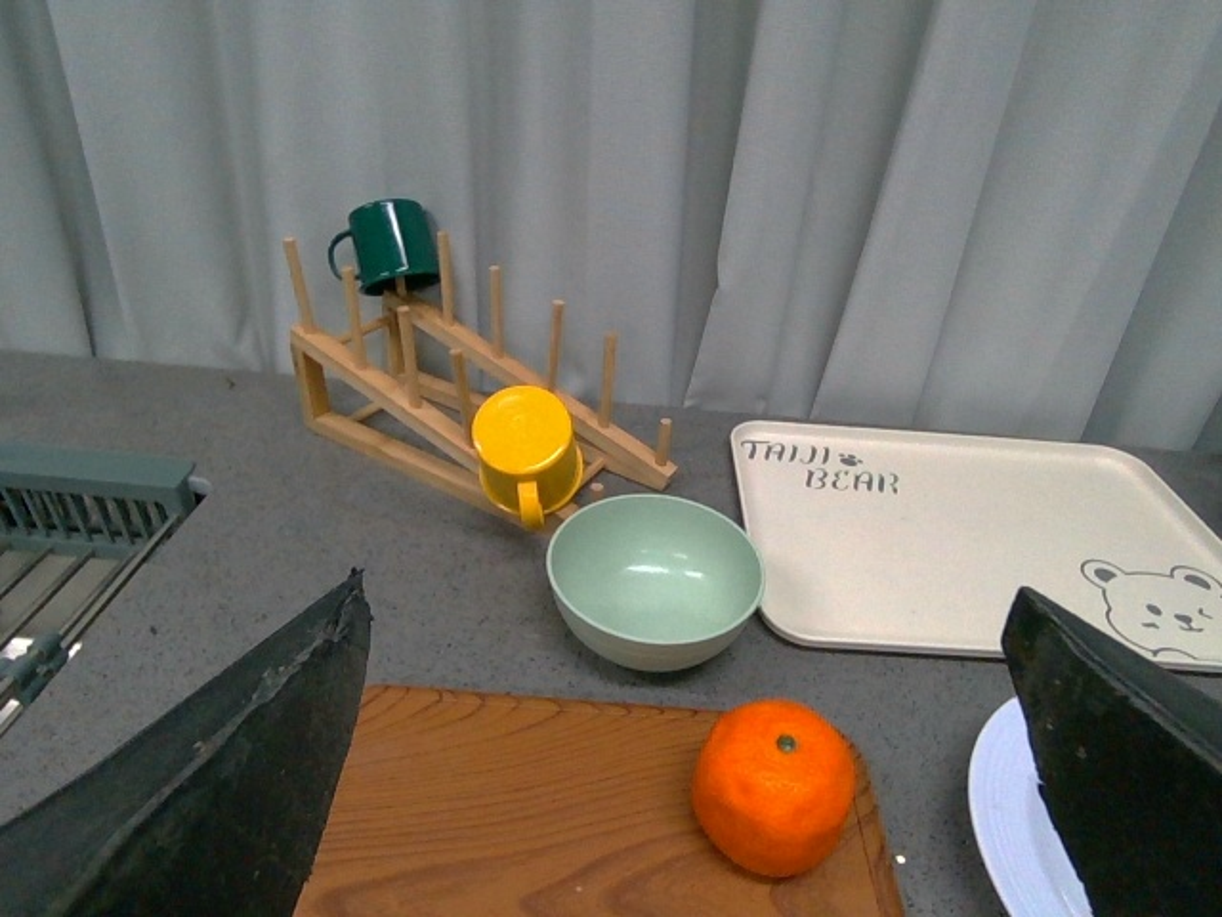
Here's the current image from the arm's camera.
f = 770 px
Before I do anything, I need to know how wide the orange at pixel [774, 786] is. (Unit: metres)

0.070 m

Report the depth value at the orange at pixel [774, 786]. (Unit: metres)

0.329 m

